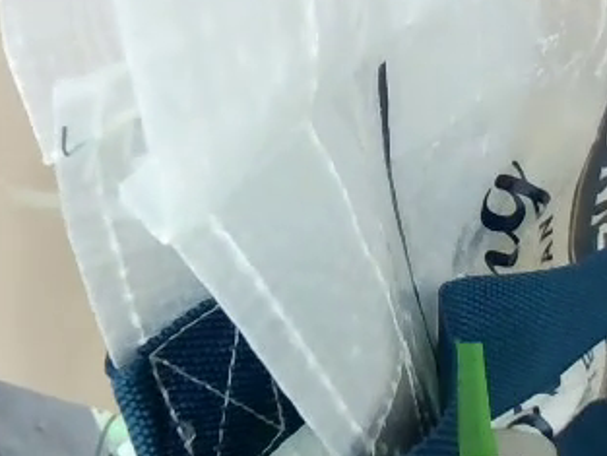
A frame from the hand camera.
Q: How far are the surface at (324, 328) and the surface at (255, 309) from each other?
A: 11mm.
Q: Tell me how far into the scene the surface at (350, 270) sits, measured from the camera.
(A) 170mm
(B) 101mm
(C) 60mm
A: B
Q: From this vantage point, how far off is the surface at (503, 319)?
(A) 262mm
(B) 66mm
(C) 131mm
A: C
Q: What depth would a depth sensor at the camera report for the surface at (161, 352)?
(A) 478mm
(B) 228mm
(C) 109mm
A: C
